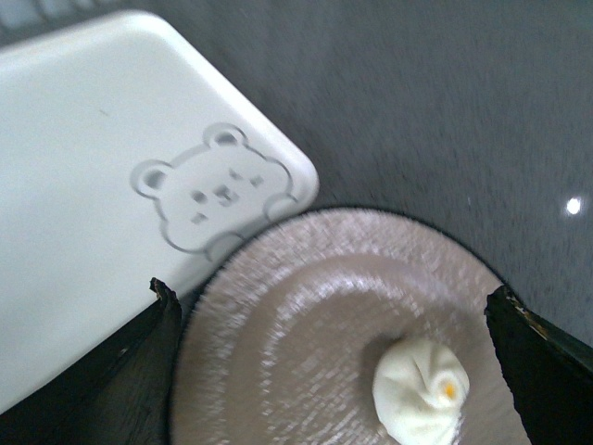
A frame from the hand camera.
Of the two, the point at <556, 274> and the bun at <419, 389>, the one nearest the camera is the bun at <419, 389>.
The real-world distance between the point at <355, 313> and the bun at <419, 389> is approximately 5 cm.
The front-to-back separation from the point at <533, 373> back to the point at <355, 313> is 15 cm.
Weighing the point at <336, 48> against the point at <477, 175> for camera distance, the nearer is the point at <477, 175>.
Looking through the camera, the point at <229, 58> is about 36 cm away.
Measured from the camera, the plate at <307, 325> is 22 cm away.
